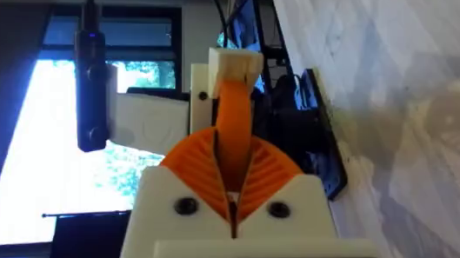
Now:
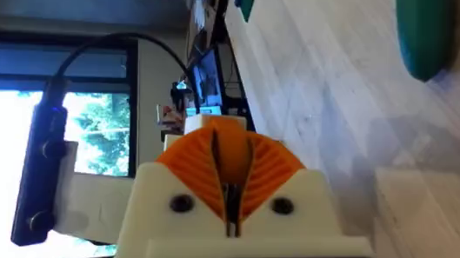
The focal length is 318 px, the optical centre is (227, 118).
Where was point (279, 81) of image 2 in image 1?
[314, 8]
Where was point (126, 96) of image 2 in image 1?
[172, 67]
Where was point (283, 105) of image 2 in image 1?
[316, 31]
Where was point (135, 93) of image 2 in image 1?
[180, 61]
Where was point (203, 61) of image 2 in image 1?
[242, 12]
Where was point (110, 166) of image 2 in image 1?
hidden
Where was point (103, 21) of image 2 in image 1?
out of view
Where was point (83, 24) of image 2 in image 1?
out of view
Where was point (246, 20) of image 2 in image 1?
out of view
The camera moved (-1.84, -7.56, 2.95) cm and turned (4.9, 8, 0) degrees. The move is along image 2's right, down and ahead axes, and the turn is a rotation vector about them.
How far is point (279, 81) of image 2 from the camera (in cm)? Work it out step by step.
Match in image 1: (314, 8)
Lens distortion: small
Corrected for the turn = (314, 8) rotated by (-4.9, -8, 0) degrees = (266, 40)
Shift in y = 40 - 81 = -41 px
Pixels from centre = 40 - 118 = -78 px
Depth = (focal length * move down - pixels from centre * move ahead) / shift = (318 * (-7.56) - (-78) * 2.95) / (-41) = (-2404.08 - (-230.1)) / (-41) = -2173.98 / (-41) = 53.0 cm
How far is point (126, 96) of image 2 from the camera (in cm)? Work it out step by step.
Match in image 1: (172, 67)
Lens distortion: small
Corrected for the turn = (172, 67) rotated by (-4.9, -8, 0) degrees = (126, 93)
Shift in y = 93 - 96 = -3 px, too small to triangulate
Depth ≈ 389.6 cm
